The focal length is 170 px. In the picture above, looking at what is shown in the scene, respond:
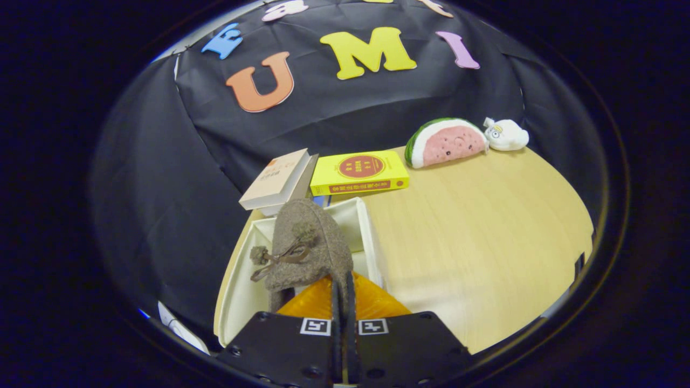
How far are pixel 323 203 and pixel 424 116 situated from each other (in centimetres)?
62.5

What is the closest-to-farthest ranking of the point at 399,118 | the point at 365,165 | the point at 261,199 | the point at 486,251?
the point at 486,251 < the point at 261,199 < the point at 365,165 < the point at 399,118

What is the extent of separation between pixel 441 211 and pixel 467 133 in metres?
0.306

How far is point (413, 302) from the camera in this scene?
0.687 ft

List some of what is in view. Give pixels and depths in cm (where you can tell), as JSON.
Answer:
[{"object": "yellow book", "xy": [359, 173], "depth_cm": 46.6}, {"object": "white plush", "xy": [506, 134]}, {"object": "watermelon plush", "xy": [446, 143], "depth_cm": 43.0}, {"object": "grey felt shoe", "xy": [309, 250]}, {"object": "pale wood table", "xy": [475, 242], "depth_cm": 25.3}, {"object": "open white box", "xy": [242, 291], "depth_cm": 17.4}]

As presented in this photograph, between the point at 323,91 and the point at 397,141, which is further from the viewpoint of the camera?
the point at 397,141

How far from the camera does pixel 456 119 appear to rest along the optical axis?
0.421 meters

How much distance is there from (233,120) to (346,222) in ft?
2.698

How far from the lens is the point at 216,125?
61.1 cm

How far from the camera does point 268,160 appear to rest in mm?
773

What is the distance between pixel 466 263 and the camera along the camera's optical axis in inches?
8.99

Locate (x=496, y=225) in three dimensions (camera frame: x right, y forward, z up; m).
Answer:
(0.304, 0.258, -0.069)

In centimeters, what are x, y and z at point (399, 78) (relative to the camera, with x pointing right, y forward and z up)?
(20.6, 53.9, 56.8)

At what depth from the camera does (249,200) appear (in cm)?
42.5

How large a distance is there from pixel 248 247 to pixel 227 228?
764 millimetres

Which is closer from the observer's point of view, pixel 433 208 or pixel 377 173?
pixel 433 208

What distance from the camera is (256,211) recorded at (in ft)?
1.832

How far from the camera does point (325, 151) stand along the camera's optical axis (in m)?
0.759
